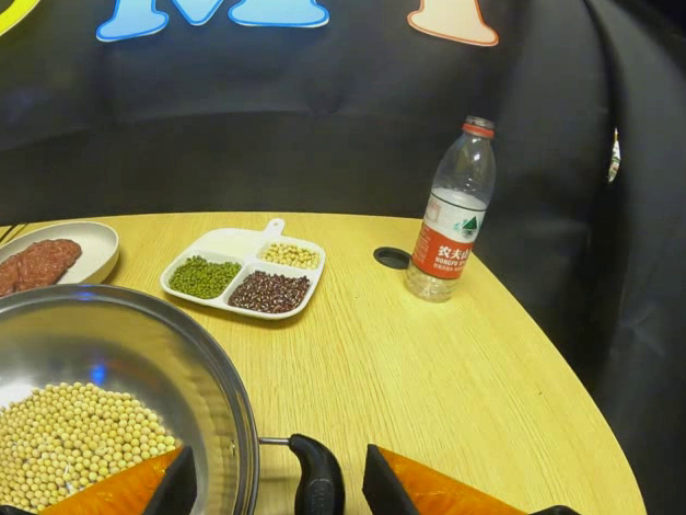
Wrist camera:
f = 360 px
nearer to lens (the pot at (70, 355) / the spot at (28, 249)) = The pot at (70, 355)
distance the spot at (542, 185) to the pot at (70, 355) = 80 cm
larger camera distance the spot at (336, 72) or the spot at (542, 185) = The spot at (542, 185)
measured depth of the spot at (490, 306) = 41 cm
